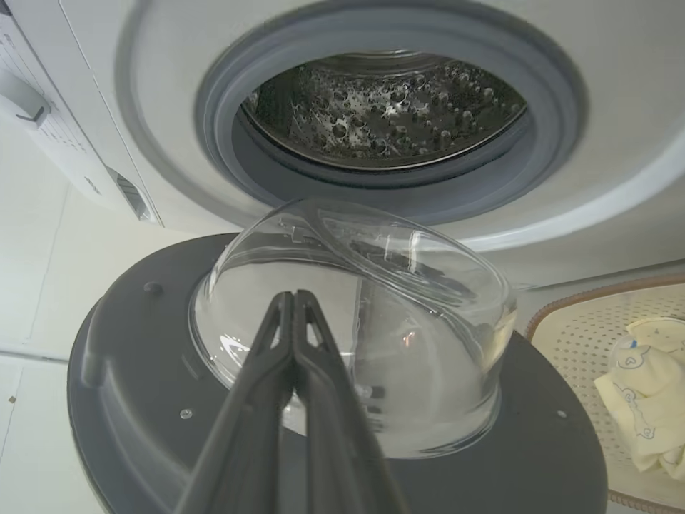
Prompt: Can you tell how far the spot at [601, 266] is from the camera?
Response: Approx. 0.510 metres

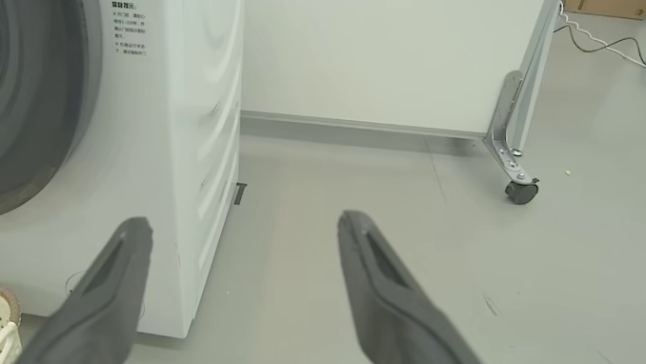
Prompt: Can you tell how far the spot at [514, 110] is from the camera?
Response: Approx. 1.161 metres

